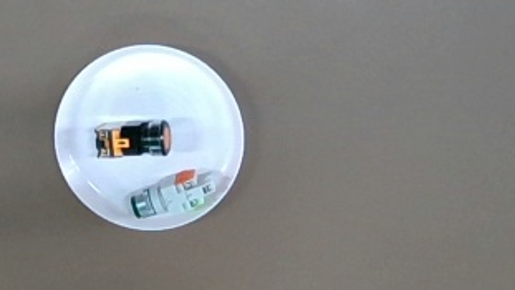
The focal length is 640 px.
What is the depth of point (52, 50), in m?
0.629
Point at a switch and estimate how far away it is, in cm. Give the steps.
Pixel: (134, 140)
Edge pixels: (96, 140), (169, 137)
Size in pixels = sqrt((169 - 96)**2 + (140 - 137)**2) = 73 px
Actual size ~ 7.0 cm
Distance = focal length * actual size / size in pixels = 640 * 7.0 / 73 = 61.4 cm
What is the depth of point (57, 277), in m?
0.669
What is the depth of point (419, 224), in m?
0.654
